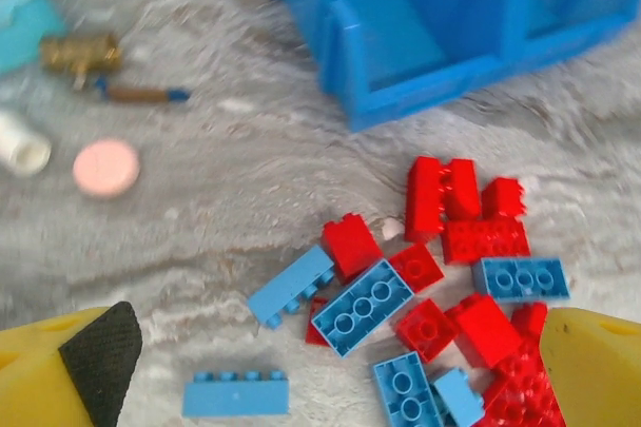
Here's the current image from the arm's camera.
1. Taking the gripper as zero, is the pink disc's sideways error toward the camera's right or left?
left
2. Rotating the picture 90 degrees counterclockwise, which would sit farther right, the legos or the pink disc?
the legos
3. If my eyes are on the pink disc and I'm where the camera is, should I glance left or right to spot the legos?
right
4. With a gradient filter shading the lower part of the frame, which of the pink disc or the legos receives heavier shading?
the legos
